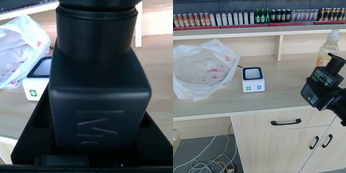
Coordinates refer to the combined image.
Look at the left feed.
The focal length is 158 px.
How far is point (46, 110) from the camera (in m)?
0.090
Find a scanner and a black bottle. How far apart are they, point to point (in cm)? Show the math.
Scanner: at (39, 79), depth: about 33.9 cm
Black bottle: at (96, 91), depth: about 5.5 cm
Difference across the image: about 8.6 cm
Depth difference = 33.9 - 5.5 = 28.4 cm
Distance = sqrt(difference across the image^2 + depth difference^2) = sqrt(8.6^2 + 28.4^2) = 29.7 cm
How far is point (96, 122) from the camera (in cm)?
6.3
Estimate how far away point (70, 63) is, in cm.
6.5
